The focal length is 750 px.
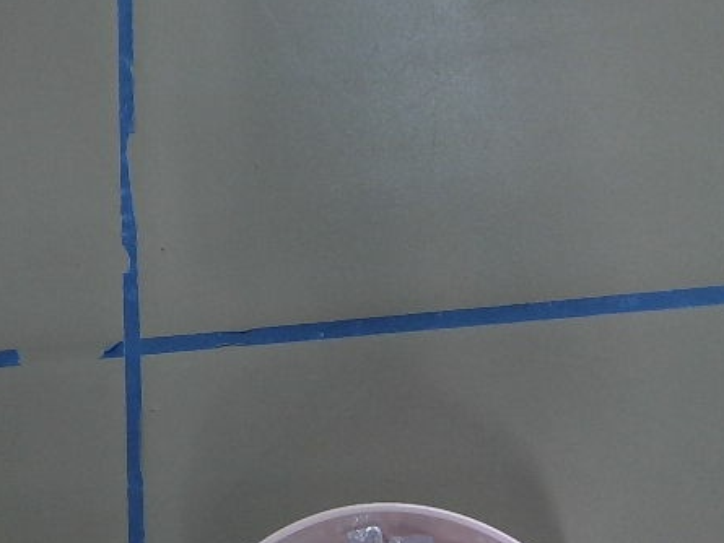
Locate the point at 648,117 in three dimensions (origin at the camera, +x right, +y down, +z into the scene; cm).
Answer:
(16.1, -8.6, 43.6)

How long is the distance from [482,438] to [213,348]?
0.162 meters

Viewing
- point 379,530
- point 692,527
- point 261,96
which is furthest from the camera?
point 261,96

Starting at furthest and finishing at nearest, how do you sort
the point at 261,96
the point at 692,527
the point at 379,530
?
1. the point at 261,96
2. the point at 692,527
3. the point at 379,530

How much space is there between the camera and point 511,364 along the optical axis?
41.8cm

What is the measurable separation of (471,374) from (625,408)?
3.29 inches

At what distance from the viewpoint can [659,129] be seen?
0.434 metres

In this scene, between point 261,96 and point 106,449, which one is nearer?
point 106,449

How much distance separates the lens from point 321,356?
1.410 ft

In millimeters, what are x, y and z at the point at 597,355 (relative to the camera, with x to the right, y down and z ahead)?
(129, 46, 414)

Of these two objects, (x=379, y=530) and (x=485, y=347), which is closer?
(x=379, y=530)

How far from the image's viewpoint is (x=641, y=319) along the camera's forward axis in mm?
416

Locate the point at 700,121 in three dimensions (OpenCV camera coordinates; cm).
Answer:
(18.9, -8.4, 43.3)

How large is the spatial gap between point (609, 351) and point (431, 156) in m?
0.149

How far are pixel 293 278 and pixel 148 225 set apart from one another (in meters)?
0.097

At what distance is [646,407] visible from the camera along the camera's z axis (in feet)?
1.333

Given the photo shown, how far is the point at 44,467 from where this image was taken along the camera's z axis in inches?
17.12

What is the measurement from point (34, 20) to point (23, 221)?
0.135 m

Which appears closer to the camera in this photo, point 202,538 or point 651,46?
point 202,538

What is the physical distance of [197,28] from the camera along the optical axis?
1.566 feet

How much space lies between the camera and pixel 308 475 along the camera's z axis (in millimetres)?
418

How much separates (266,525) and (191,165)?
21.9 centimetres

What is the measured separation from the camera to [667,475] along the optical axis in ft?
1.308
